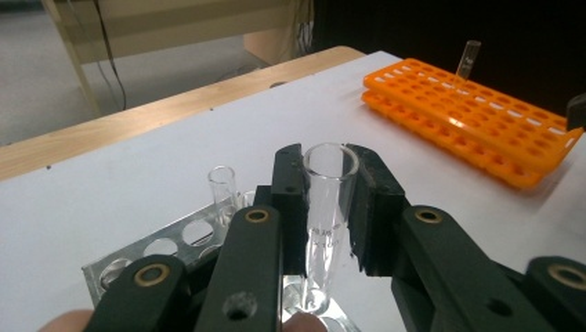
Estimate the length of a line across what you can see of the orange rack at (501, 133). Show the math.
True size ≈ 23.8 cm
Opposite edges: (383, 69), (559, 163)
Size in the image = √((559 − 383)² + (163 − 69)²) = 200 px
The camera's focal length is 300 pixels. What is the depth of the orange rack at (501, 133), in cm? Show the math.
Depth = focal length × true size / size in the image = 300 × 23.8 / 200 = 35.7 cm
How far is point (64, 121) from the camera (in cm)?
152.5
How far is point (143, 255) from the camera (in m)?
0.172
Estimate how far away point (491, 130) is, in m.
0.338
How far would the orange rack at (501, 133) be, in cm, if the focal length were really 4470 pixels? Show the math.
Depth = focal length × true size / size in the image = 4470 × 23.8 / 200 = 531.9 cm
